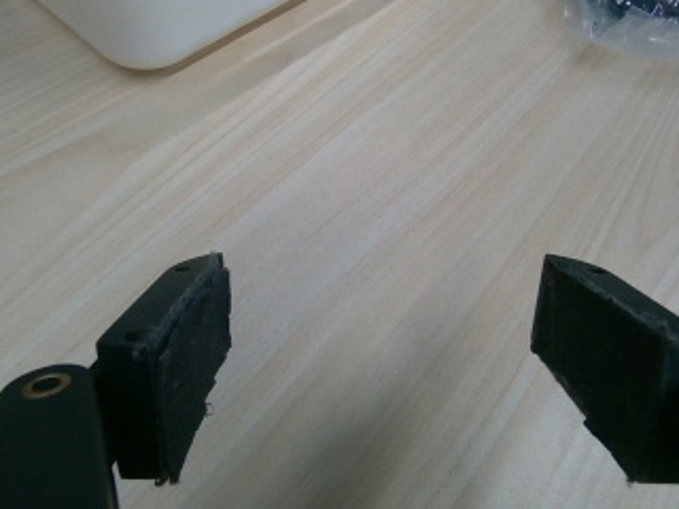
camera depth of the spot at pixel x=656, y=66 (centimeters) = 22.9
the spot at pixel x=90, y=22 depth (centimeters) = 17.5
nearer the camera, the spot at pixel x=238, y=287 or the spot at pixel x=416, y=43 = spot at pixel x=238, y=287
distance from camera to the spot at pixel x=232, y=85 (centimeters) = 20.0
3D distance between the spot at pixel x=293, y=291 and the spot at pixel x=90, y=22 (centimeters) = 13.0
viewer distance to the spot at pixel x=257, y=257 (centimeters) = 16.0
the spot at pixel x=293, y=291 depth (centimeters) = 15.5
